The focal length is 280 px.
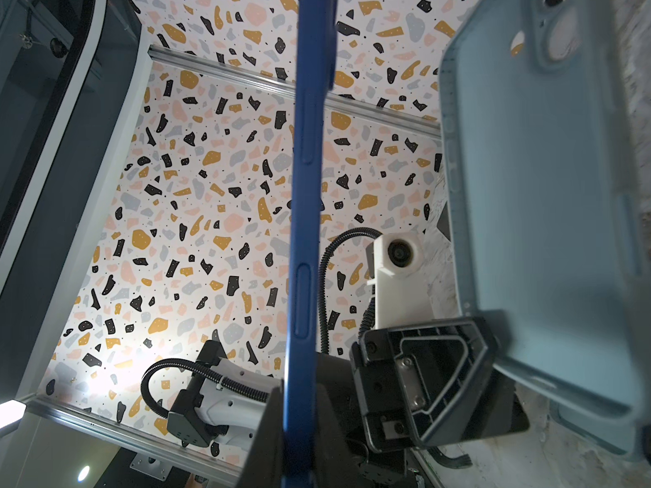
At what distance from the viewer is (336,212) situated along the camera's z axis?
85.0cm

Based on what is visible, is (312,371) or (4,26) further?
(4,26)

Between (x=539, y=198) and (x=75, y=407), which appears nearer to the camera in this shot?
(x=539, y=198)

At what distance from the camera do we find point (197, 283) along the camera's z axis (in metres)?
0.808

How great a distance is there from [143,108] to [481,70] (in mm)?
1047

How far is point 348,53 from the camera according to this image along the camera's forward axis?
0.701 meters

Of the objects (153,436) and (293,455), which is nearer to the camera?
(293,455)

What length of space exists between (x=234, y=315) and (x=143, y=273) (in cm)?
31.0

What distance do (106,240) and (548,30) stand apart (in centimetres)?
105.2

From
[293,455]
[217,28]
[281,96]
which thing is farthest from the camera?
[281,96]

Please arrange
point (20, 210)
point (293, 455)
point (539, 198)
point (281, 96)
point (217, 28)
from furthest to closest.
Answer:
point (20, 210)
point (281, 96)
point (217, 28)
point (539, 198)
point (293, 455)

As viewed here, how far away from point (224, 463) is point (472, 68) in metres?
0.922

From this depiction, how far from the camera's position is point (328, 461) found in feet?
0.208

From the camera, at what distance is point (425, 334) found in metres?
0.174

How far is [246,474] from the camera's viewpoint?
0.194 ft

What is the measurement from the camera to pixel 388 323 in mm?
232

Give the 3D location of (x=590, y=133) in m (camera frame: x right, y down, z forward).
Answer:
(0.072, -0.029, 0.085)

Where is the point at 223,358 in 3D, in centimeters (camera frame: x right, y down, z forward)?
(-13.4, 13.8, 35.2)

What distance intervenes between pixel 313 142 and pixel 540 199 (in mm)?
84

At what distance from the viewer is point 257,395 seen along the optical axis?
315mm

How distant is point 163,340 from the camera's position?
77.7cm

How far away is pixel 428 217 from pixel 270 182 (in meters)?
0.465

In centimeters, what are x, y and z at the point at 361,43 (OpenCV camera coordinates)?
(8.0, -44.3, 66.6)
